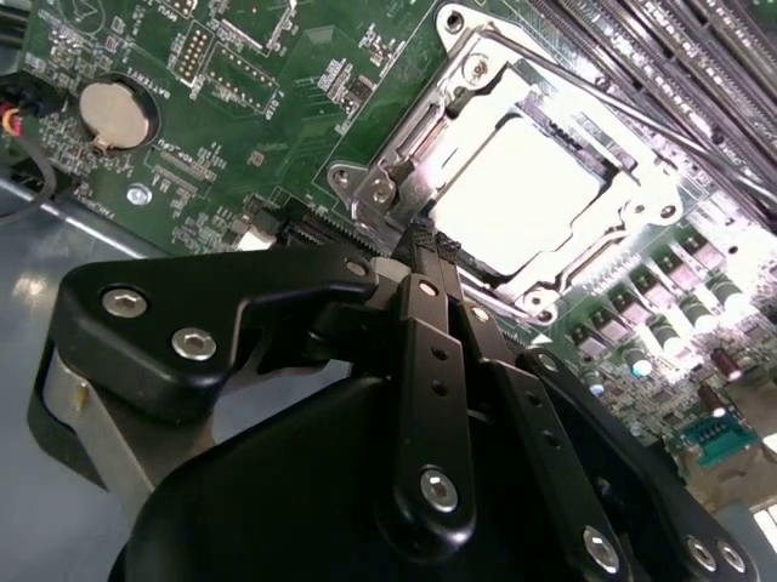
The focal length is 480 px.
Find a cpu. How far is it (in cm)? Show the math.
Pixel: (522, 195)
Edges: (473, 254), (561, 147)
Span in pixels = sqrt((561 - 473)^2 + (254 - 147)^2) = 139 px
Real span: about 4.3 cm
Distance = focal length * real span / span in pixels = 480 * 4.3 / 139 = 14.8 cm
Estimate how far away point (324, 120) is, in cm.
14.7
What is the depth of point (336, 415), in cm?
7.7
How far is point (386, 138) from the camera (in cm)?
14.9
